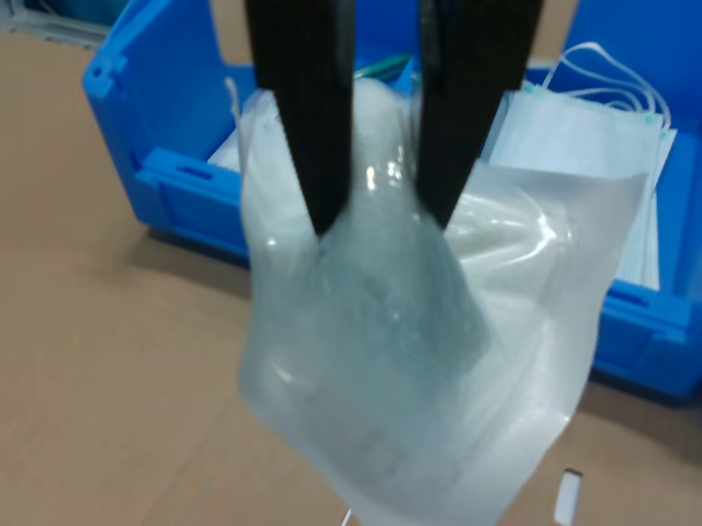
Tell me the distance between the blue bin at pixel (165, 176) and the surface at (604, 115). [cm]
Looks like 27.8 cm.
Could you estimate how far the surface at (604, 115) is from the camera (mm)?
I'd say 439 mm.
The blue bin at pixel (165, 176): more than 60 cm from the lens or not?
no
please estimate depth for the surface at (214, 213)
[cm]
The depth is 35.2 cm.
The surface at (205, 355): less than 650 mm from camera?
yes
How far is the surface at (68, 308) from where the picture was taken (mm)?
Looks like 357 mm.
